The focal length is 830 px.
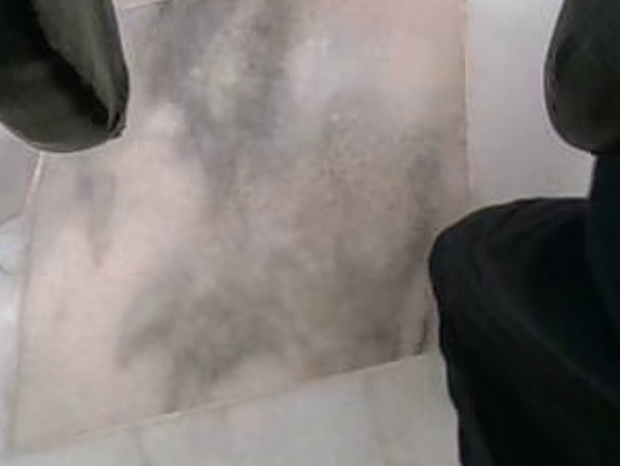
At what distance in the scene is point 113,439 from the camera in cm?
67.2

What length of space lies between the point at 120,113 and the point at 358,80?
1.834ft

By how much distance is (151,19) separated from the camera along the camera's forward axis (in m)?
0.63

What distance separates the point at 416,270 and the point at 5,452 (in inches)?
14.06

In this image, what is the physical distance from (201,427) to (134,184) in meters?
0.20

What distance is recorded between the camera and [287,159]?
65.0 cm

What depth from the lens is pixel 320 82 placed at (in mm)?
644

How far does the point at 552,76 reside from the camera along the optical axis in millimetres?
112

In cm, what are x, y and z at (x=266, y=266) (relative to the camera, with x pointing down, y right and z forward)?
(2.6, -3.6, 66.0)

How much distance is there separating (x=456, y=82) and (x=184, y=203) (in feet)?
0.77

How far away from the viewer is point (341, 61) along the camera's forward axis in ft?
2.11

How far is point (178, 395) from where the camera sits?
2.200ft

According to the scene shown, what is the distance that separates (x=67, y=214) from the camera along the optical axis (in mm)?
648

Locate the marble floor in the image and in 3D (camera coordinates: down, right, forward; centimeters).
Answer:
[243,239], at (0.4, -5.3, 65.7)

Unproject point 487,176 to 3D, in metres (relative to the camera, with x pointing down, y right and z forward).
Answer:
(-0.045, 0.140, 0.657)
